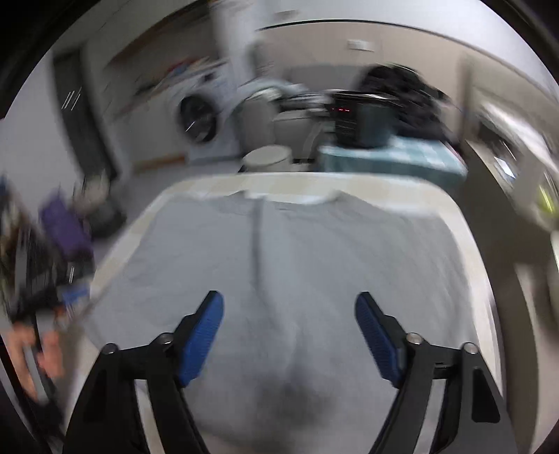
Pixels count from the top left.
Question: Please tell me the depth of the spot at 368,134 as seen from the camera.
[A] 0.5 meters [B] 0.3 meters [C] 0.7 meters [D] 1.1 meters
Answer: [C]

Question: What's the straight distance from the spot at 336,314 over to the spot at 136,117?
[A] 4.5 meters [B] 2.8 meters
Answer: [B]

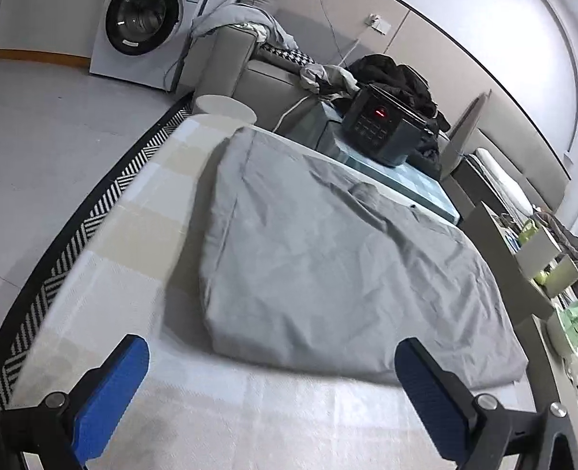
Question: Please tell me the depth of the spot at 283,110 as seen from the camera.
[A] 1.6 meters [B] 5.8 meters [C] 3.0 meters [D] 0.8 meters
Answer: [A]

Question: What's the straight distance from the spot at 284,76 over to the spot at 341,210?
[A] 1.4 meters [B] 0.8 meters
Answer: [A]

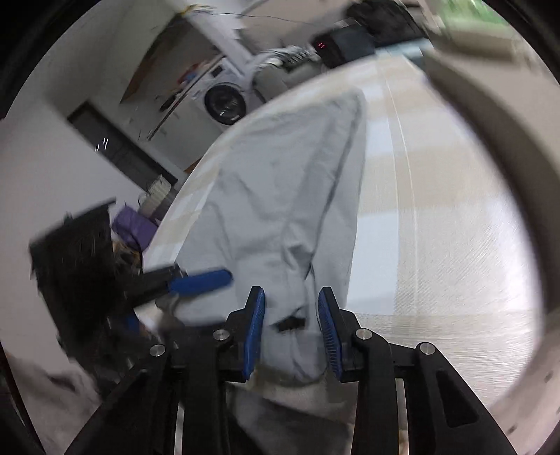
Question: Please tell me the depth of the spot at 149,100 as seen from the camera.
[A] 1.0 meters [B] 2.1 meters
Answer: [B]

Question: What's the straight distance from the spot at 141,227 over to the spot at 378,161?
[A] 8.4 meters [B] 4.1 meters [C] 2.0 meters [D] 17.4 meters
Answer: [C]

